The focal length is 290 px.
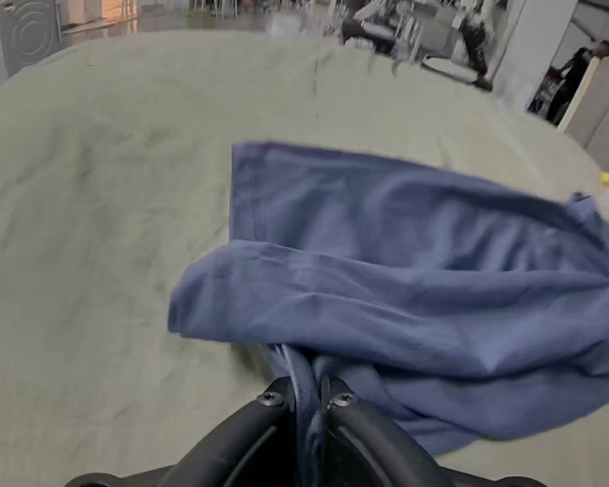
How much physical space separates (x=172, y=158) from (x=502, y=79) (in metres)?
3.622

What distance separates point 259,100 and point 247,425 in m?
0.421

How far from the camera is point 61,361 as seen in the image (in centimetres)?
12.2

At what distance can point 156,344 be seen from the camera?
0.144 m

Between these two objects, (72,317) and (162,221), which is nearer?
(72,317)

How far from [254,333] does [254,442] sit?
0.064 meters

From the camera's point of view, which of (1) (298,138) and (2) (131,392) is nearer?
(2) (131,392)

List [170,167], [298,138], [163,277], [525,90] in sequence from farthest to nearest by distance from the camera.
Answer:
1. [525,90]
2. [298,138]
3. [170,167]
4. [163,277]

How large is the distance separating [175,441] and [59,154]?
315 mm

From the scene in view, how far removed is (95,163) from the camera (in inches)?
9.34

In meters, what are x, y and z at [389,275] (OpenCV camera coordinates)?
(0.047, 0.018, 0.158)

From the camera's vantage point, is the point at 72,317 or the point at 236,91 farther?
the point at 236,91

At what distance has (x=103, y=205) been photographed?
203 millimetres

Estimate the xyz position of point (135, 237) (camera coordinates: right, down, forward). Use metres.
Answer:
(-0.122, -0.005, 0.189)

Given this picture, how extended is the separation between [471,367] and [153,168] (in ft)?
0.960

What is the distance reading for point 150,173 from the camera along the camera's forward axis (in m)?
0.239

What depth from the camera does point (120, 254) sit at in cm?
17.7

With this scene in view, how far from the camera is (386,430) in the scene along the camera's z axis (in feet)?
0.216

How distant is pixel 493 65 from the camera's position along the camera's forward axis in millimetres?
2575

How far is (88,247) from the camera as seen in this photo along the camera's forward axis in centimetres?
17.5

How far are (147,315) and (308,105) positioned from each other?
0.370 meters

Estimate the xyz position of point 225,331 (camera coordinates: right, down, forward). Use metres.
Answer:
(-0.037, 0.041, 0.130)

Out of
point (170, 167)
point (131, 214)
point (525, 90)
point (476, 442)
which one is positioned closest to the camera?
point (476, 442)
